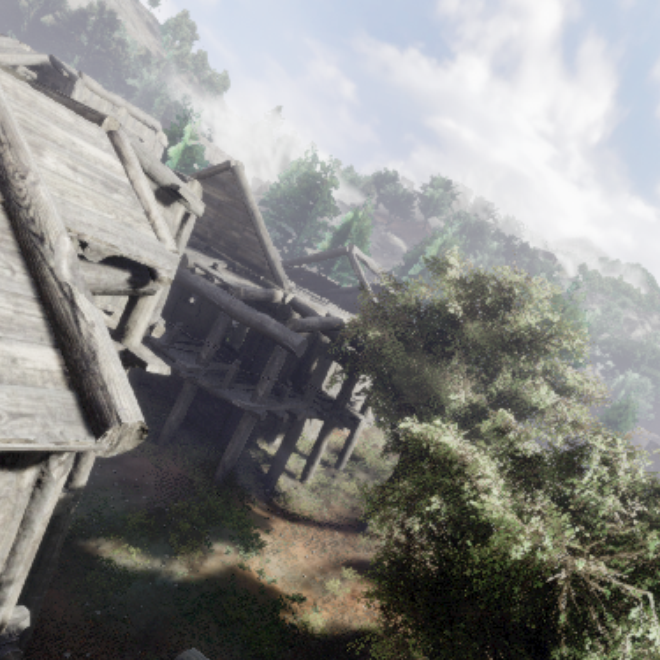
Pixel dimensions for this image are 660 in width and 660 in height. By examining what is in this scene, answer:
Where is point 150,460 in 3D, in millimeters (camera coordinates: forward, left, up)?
(16199, 5093, -3850)

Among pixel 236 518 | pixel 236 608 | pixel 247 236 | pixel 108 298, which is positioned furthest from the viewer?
pixel 247 236

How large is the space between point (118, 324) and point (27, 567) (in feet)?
13.8

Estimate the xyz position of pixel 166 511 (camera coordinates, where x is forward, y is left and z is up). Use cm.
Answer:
(1452, 424, -483)

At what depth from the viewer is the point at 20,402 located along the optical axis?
5199mm

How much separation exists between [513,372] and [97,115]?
1202 cm

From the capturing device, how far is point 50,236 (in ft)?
22.0

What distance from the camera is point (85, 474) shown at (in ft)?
31.8

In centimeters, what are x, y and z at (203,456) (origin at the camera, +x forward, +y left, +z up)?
(1718, 383, -399)

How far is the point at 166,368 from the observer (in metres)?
9.38

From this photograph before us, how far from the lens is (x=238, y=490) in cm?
1708

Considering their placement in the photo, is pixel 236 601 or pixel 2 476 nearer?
pixel 2 476

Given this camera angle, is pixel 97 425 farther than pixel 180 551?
No

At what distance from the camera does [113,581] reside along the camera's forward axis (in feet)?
39.7

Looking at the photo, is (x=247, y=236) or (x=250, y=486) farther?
(x=247, y=236)

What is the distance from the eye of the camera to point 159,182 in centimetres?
1154

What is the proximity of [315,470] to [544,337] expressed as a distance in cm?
1061

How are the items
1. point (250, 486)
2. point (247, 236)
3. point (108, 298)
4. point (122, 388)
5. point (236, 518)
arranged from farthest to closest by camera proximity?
1. point (247, 236)
2. point (250, 486)
3. point (236, 518)
4. point (108, 298)
5. point (122, 388)

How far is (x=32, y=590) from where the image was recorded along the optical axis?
9716 millimetres

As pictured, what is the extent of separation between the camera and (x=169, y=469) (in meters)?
16.2

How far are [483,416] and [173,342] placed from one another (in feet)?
32.8

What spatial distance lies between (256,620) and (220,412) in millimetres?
8385

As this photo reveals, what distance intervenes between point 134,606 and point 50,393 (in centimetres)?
853
